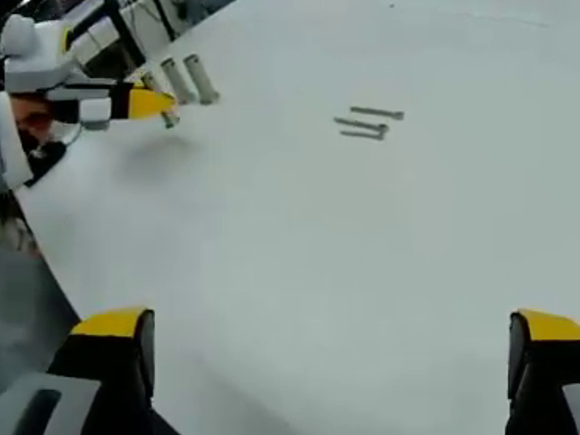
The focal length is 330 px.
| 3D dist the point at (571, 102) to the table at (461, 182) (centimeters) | 16.5 |
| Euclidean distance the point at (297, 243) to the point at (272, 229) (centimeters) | 2.5 |
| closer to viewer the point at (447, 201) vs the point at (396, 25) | point at (447, 201) |
